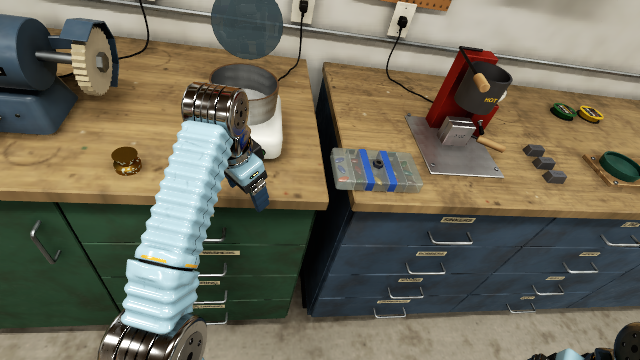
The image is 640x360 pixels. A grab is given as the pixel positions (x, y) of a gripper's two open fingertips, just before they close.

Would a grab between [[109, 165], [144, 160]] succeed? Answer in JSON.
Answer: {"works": true}

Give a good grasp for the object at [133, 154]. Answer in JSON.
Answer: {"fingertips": [[109, 168], [146, 161]]}

